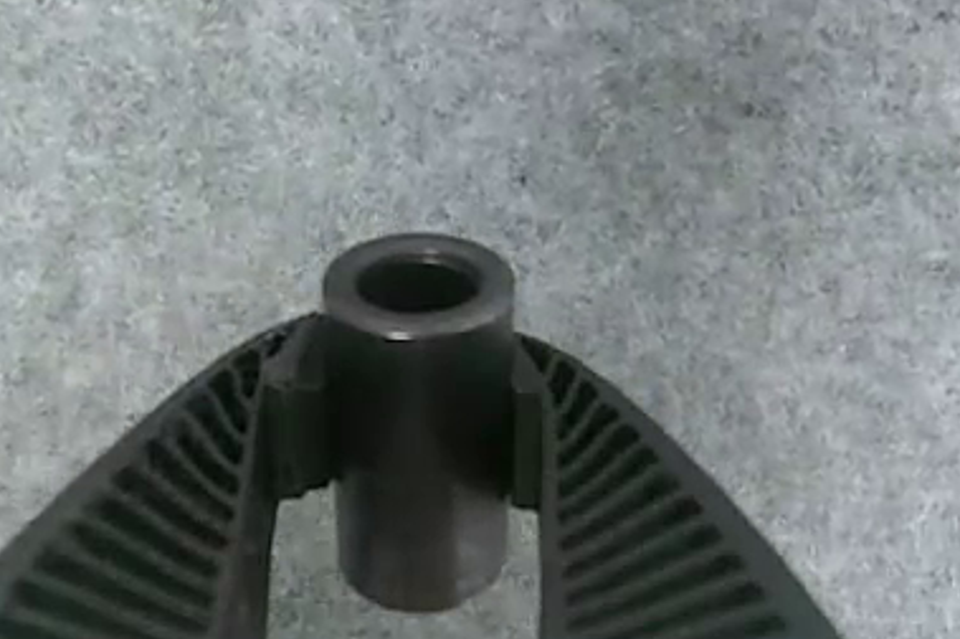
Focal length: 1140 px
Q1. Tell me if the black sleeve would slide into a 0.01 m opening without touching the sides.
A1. no

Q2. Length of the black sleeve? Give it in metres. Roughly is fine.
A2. approx. 0.04 m

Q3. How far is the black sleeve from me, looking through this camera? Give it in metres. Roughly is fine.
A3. approx. 0.12 m

